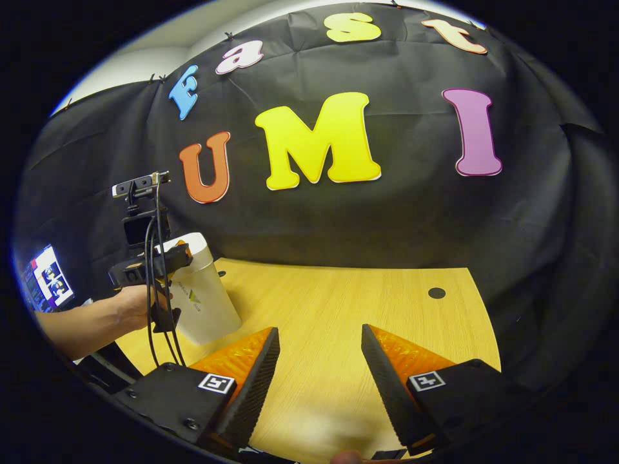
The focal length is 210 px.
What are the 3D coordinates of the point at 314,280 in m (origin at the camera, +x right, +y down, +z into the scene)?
(0.016, 0.186, 0.687)

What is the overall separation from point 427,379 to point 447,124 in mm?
608

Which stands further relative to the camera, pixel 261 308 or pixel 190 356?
pixel 261 308

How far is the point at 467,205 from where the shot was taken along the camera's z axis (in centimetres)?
46.1

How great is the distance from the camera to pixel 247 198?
2.321ft

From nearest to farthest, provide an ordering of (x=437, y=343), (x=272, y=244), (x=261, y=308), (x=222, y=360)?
(x=222, y=360), (x=437, y=343), (x=261, y=308), (x=272, y=244)

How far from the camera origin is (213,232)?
2.764 ft

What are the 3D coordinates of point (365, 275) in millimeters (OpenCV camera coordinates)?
(187, 166, 661)

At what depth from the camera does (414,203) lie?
1.707ft

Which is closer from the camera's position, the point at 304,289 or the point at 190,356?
the point at 190,356

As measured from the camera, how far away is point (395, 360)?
3.41 inches

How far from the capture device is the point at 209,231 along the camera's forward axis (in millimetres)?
845

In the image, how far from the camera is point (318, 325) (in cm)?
48.4

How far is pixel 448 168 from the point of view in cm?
43.9

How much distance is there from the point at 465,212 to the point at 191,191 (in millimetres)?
1039

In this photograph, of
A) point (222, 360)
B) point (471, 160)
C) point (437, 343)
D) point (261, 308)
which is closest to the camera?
point (222, 360)

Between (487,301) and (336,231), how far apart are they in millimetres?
703

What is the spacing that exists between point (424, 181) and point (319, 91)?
43.0 centimetres

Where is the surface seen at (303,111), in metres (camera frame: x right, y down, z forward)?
(-0.024, -0.410, 0.524)

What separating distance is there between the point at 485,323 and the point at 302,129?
2.617ft

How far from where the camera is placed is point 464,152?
1.307 feet

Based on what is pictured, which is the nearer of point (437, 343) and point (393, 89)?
point (437, 343)

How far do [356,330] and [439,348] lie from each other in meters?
0.214
